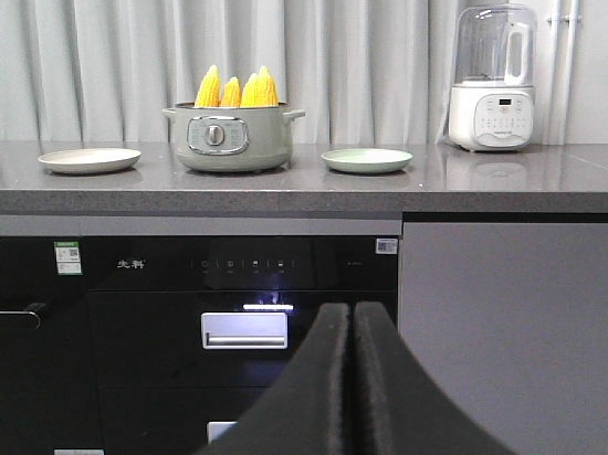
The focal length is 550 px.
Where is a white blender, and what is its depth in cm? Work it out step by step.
Location: (492, 88)
Edge pixels: (490, 151), (494, 6)
Apparent span = √((494 - 490)² + (151 - 6)²) = 145 px
Physical span ≈ 35.9 cm
Depth = focal length × physical span / apparent span = 550 × 35.9 / 145 = 136.2 cm
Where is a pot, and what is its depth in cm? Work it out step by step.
Location: (219, 138)
Edge pixels: (171, 137), (290, 138)
Apparent span = √((290 - 171)² + (138 - 137)²) = 119 px
Physical span ≈ 24.0 cm
Depth = focal length × physical span / apparent span = 550 × 24.0 / 119 = 110.9 cm
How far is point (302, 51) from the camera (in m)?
1.537
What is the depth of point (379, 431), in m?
0.071
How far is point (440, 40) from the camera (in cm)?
152.0
